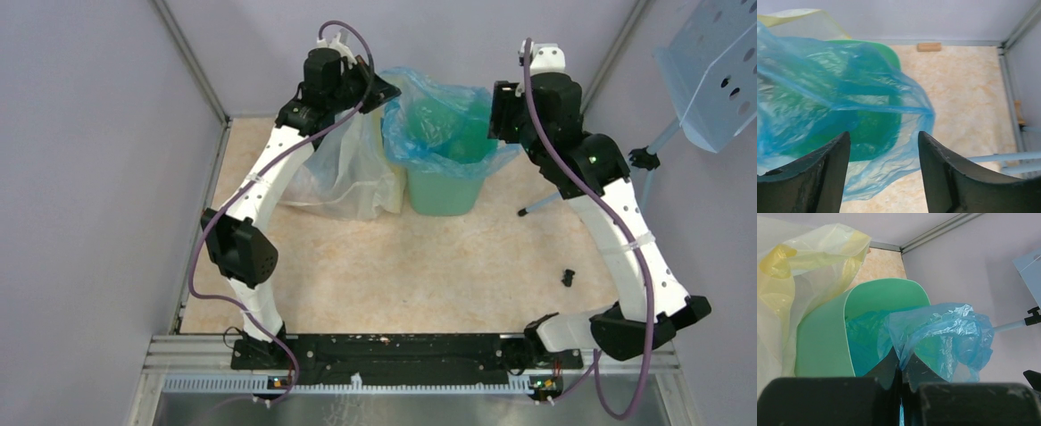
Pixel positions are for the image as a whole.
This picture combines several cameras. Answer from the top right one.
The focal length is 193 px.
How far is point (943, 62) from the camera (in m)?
0.623
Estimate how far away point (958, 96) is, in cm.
58.2
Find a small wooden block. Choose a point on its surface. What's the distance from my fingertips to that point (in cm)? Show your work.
Where the fingertips would meet: pixel (883, 134), depth ≈ 14.9 cm
Small wooden block: pixel (929, 46), depth ≈ 63.1 cm
Forward = object depth - fingertip depth = 63.1 - 14.9 = 48.2 cm
Right of the fingertips ≈ 13.7 cm
Down from the fingertips ≈ -22.1 cm
Total distance = √(forward² + right² + down²) = √(48.2² + 13.7² + (-22.1)²) = 54.8 cm
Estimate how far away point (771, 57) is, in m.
0.192
